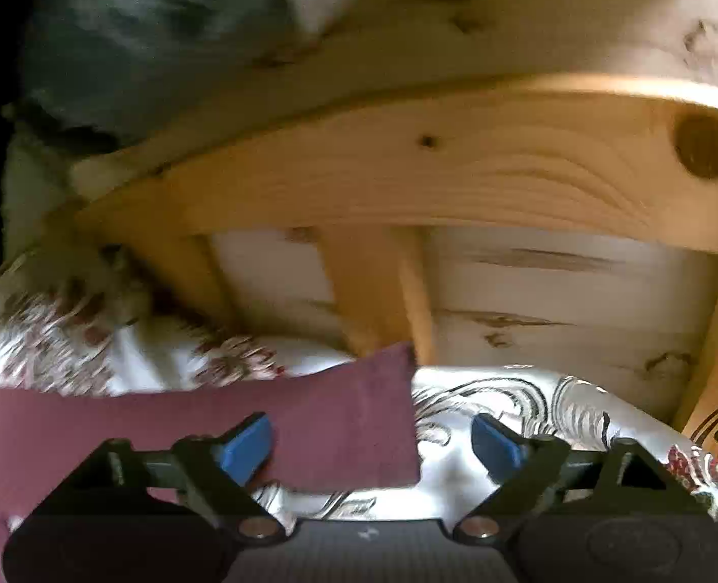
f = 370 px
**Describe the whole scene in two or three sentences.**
A black gripper with blue pads on its fingertips reaches over a shiny white fabric with a floral pattern, where a strip of plain maroon cloth is lying. Behind it is a varnished wooden frame with a curved top rail and upright slats, set against a wall of pale, knotty wood. A blurry dark grey-green object is at the upper left.

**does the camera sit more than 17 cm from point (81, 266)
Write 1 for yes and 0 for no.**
1

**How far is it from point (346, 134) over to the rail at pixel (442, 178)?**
~4.7 cm

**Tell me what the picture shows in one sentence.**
The picture shows a gripper's open fingers above a maroon cloth on a shiny floral bedspread, next to a curved wooden frame that looks like a headboard.

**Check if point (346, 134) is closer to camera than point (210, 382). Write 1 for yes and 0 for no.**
1

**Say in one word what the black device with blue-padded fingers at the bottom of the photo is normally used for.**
Gripping

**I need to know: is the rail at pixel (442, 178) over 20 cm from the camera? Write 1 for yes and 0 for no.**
0

